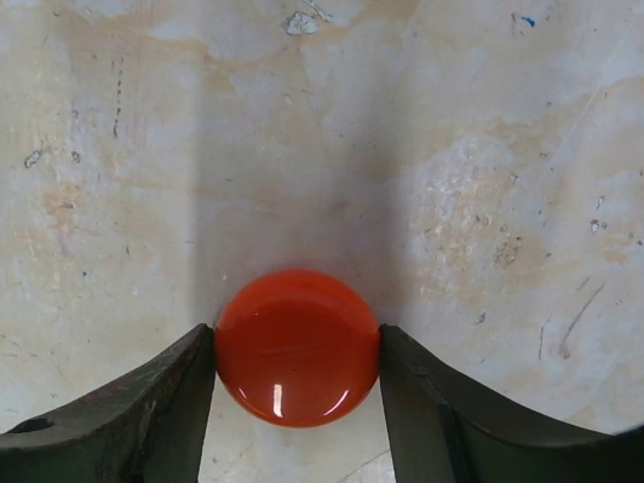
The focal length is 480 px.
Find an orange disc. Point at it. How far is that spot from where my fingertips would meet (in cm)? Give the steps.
Where the fingertips would meet: at (300, 333), depth ≈ 14.9 cm
Orange disc: at (297, 334), depth ≈ 12.8 cm
Ahead = object depth − fingertip depth = 12.8 − 14.9 = -2.1 cm
Right of the fingertips ≈ 0.0 cm
Down from the fingertips ≈ -0.2 cm
Distance = √(ahead² + right² + down²) = √((-2.1)² + 0.0² + (-0.2)²) = 2.1 cm
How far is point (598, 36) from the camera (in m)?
0.123
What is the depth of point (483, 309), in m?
0.148
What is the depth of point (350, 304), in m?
0.131
